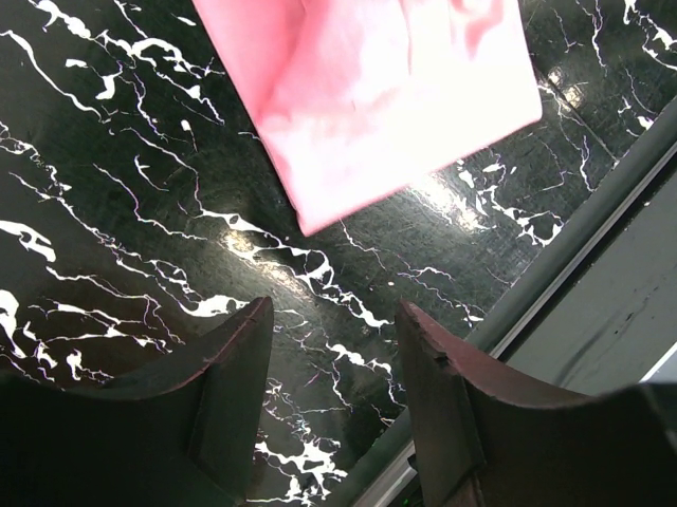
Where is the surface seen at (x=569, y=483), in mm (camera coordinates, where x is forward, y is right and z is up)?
(47, 26, -26)

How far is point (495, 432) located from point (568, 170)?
11.77 inches

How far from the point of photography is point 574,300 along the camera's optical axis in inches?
13.14

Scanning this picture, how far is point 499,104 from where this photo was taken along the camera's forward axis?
0.281 m

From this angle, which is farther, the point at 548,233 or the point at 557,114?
the point at 548,233

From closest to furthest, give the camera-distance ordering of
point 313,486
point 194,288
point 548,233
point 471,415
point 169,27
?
1. point 471,415
2. point 169,27
3. point 194,288
4. point 548,233
5. point 313,486

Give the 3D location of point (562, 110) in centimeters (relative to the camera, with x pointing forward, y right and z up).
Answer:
(29.1, 15.8, 10.5)

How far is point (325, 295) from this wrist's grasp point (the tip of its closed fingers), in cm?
15.2

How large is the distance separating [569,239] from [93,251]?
13.61 inches

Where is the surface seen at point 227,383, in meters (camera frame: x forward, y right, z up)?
(0.090, -0.025, -0.028)

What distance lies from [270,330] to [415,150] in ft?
0.590

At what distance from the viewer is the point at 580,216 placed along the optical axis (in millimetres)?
317

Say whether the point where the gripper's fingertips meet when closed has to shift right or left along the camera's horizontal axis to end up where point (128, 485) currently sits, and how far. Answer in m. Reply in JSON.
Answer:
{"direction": "left", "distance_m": 0.027}

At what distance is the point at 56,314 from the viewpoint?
274 millimetres

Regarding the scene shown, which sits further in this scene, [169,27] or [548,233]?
[548,233]

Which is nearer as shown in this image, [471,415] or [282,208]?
[471,415]

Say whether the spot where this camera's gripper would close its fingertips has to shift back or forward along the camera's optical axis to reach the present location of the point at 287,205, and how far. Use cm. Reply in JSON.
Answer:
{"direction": "forward", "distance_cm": 13.0}

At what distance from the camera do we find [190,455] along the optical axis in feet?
0.225

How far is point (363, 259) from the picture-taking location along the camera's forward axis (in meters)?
0.298

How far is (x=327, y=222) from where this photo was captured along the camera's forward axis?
282 mm

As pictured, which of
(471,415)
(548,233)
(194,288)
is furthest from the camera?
(548,233)

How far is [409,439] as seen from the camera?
355mm

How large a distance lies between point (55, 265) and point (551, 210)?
1.152 ft

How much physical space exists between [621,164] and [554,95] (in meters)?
0.080

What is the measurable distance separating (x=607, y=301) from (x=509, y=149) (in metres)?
0.158

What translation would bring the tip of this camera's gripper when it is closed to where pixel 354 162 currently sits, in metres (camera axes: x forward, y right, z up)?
(0.119, 0.012, 0.081)

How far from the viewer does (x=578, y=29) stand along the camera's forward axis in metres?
0.278
